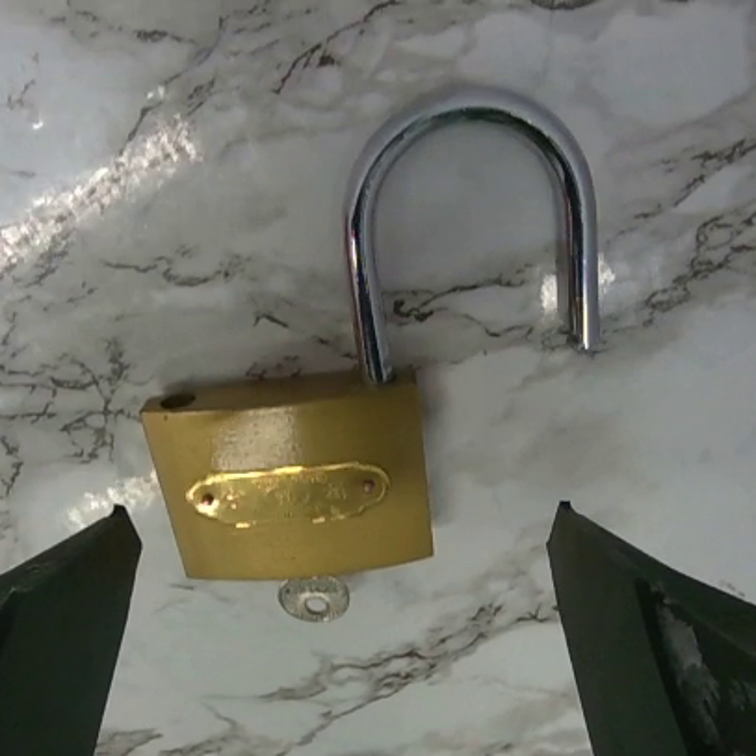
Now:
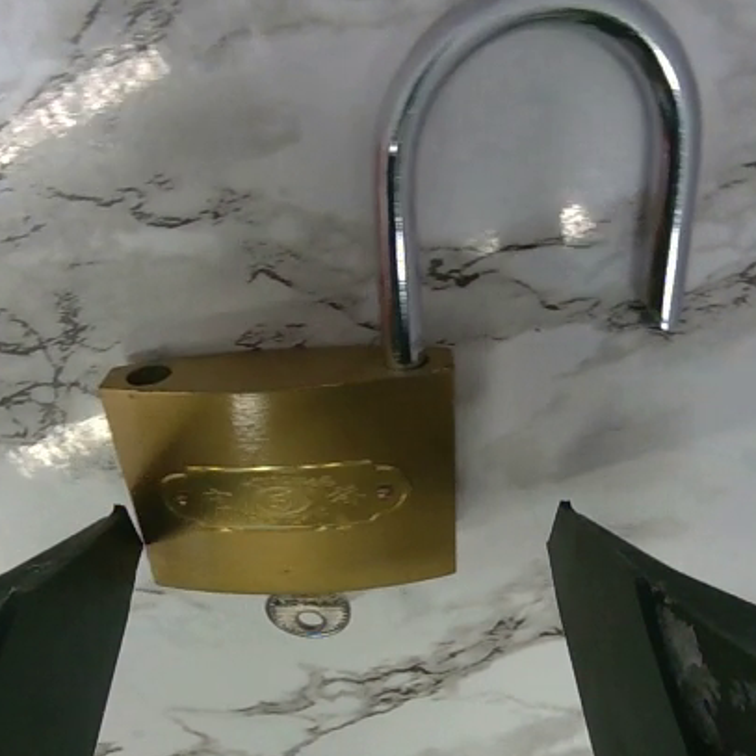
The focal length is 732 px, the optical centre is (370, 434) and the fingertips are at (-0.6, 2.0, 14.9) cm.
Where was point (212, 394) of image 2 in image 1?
[227, 412]
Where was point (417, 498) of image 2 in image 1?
[395, 491]
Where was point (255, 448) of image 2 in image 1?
[262, 455]
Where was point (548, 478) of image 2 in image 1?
[510, 476]
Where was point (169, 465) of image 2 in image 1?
[196, 473]
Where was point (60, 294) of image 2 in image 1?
[109, 340]
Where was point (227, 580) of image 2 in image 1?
[244, 570]
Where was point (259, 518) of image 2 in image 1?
[268, 514]
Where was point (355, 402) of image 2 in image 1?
[340, 414]
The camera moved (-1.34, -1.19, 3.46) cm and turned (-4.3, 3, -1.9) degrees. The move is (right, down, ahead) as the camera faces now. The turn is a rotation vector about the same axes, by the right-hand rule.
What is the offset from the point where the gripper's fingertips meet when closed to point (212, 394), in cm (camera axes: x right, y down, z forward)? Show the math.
Same point in image 1: (227, 412)
Lens distortion: small
Corrected for the turn = (227, 412) rotated by (4.3, -3, 1.9) degrees = (188, 351)
Parallax in y = 351 - 394 = -43 px
Pixels from centre = 351 - 434 = -83 px
Depth = (focal length * move down - pixels from centre * move ahead) / parallax = (732 * (-1.19) - (-83) * 3.46) / (-43) = (-871.08 - (-287.18)) / (-43) = -583.9 / (-43) = 13.6 cm
Right of the camera = (x - centre x) * depth / focal length = (212 - 370) * 13.6 / 732 = -2.9 cm
Down from the camera = (y - centre y) * depth / focal length = (394 - 434) * 13.6 / 732 = -0.7 cm
From the fingertips = (right, down, depth) - fingertips = (-2.9, -0.7, 13.6) - (-0.6, 2.0, 14.9) = (-2.3, -2.7, -1.3) cm
Between the fingers? no
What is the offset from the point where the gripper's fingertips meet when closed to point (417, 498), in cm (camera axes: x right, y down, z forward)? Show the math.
Same point in image 1: (395, 491)
Lens distortion: small
Corrected for the turn = (395, 491) rotated by (4.3, -3, 1.9) degrees = (356, 436)
Parallax in y = 436 - 498 = -62 px
Pixels from centre = 436 - 434 = 2 px
Depth = (focal length * move down - pixels from centre * move ahead) / parallax = (732 * (-1.19) - 2 * 3.46) / (-62) = (-871.08 - 6.92) / (-62) = -878 / (-62) = 14.2 cm
Right of the camera = (x - centre x) * depth / focal length = (417 - 370) * 14.2 / 732 = 0.9 cm
Down from the camera = (y - centre y) * depth / focal length = (498 - 434) * 14.2 / 732 = 1.2 cm
From the fingertips = (right, down, depth) - fingertips = (0.9, 1.2, 14.2) - (-0.6, 2.0, 14.9) = (1.5, -0.8, -0.7) cm
Between the fingers? yes
